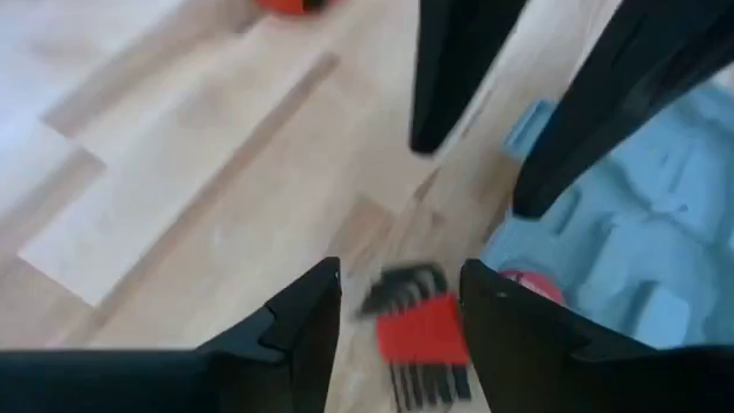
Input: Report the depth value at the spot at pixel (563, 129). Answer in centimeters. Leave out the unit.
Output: 8.7
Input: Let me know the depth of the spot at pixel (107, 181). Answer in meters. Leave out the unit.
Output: 0.179
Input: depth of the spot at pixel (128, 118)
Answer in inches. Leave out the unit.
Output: 7.6
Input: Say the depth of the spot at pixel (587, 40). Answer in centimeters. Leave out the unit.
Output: 25.3
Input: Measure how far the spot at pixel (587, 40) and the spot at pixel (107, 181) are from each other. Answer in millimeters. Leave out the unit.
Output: 295
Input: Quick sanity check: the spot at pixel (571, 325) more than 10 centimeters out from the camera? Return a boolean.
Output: False
